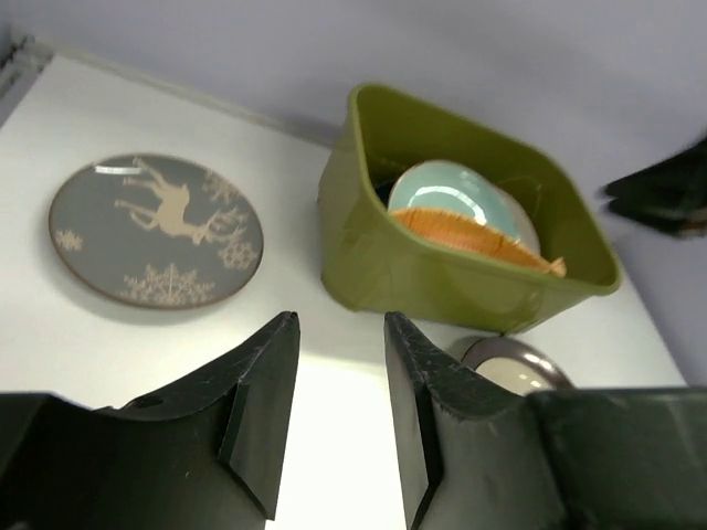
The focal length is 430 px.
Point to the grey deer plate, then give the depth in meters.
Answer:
[154, 229], 0.471 meters

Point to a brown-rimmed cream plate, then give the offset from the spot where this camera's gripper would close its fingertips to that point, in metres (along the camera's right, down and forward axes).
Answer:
(513, 364), offset (0.217, 0.110, 0.432)

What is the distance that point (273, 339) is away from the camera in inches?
4.37

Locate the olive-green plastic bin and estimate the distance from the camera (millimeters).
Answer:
[376,258], 445 millimeters

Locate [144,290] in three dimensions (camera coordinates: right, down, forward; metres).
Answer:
(-0.208, 0.019, 0.421)

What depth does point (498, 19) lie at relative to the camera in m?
0.598

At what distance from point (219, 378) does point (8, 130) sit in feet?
1.783

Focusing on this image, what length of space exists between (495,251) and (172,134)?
453 millimetres

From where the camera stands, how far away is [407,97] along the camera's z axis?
22.52 inches

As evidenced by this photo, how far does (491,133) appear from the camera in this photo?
63.2 cm

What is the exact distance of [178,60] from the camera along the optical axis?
61.6 cm

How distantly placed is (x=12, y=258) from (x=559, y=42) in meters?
0.733

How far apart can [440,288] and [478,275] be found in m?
0.047

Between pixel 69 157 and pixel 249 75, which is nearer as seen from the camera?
pixel 69 157

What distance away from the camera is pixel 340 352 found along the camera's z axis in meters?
0.490

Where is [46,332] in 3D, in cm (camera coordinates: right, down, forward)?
(-26.8, 5.3, 37.0)

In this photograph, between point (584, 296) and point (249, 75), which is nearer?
point (584, 296)

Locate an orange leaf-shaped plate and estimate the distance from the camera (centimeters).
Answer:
(470, 232), 54.0 centimeters

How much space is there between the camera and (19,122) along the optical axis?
0.476m

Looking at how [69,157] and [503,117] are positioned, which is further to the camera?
[503,117]

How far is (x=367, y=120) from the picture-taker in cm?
58.8
